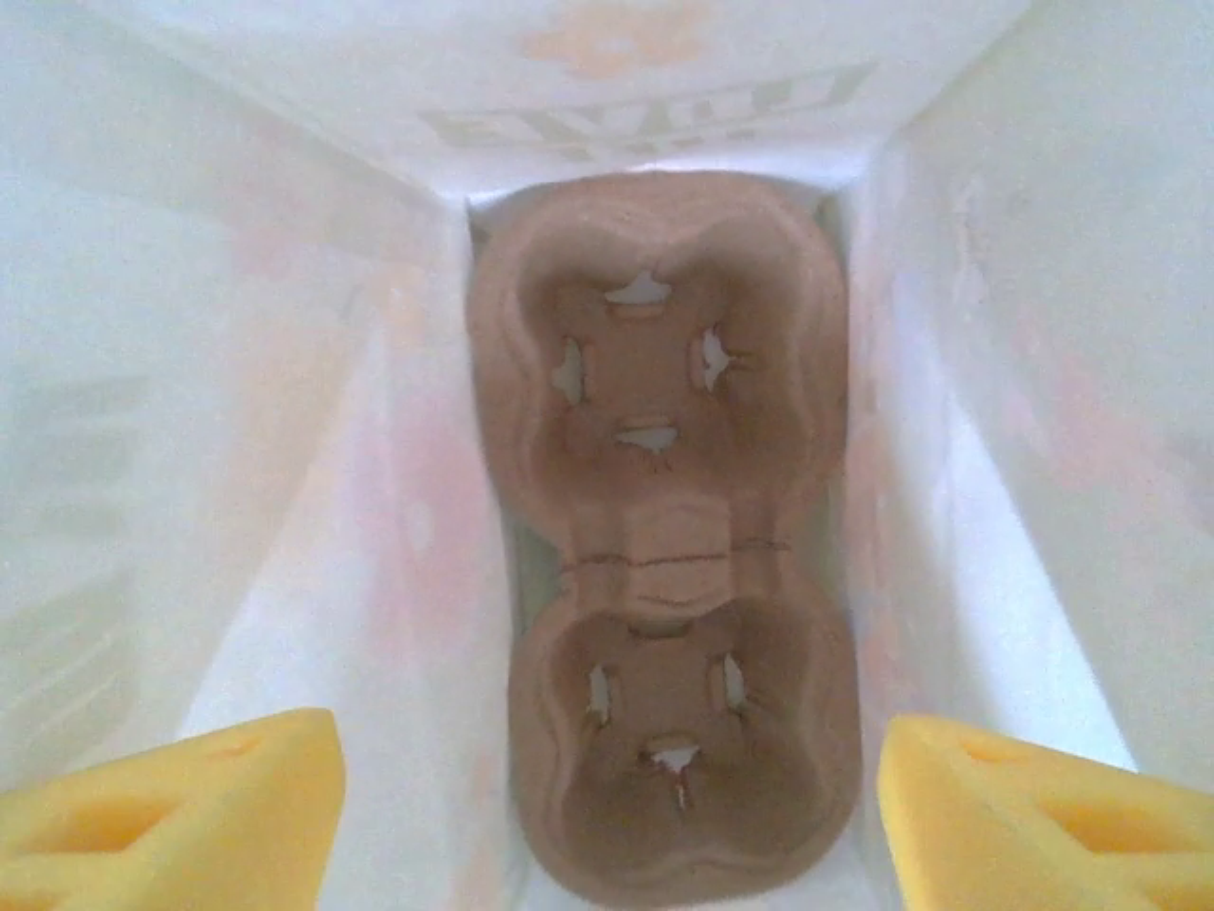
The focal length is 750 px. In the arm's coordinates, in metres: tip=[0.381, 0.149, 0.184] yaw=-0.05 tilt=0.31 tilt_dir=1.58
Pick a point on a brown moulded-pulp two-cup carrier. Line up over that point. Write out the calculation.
Brown moulded-pulp two-cup carrier: pixel (655, 532)
Going straight down, the gripper lands at: (621, 533)
Gap right in the picture ~ 0.010 m
Gap up in the picture ~ 0.000 m
Picture right, in the arm's axes = (cos(yaw), sin(yaw)) = (cos(-0.05), sin(-0.05)) = (0.999, -0.050)
Picture up, in the arm's axes = (-sin(yaw), cos(yaw)) = (0.050, 0.999)
Move = gap right * picture right + gap up * picture up = 0.010 * (0.999, -0.050) + 0.000 * (0.050, 0.999) = (0.010, -0.001) m
New position = tip + move = (0.381, 0.149) + (0.010, -0.001) = (0.391, 0.148) m
Length of the move = sqrt(0.010**2 + (-0.001)**2) = 0.010 m
Lined up to begin with (within 0.02 m)? 0.010 < 0.02, so yes
